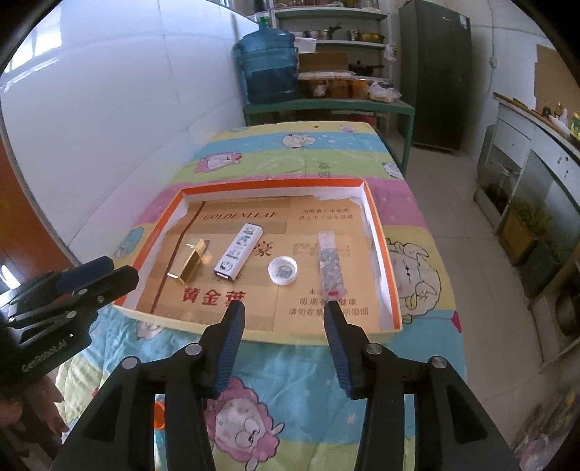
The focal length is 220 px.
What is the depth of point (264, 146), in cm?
50.5
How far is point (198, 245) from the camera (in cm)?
26.2
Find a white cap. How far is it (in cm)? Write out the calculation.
Location: (282, 269)
Edge pixels: (268, 270), (297, 270)
Span in pixels = 297 − 268 = 29 px
Physical span ≈ 3.1 cm
Depth = focal length × physical span / span in pixels = 220 × 3.1 / 29 = 23.5 cm
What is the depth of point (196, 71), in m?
0.49
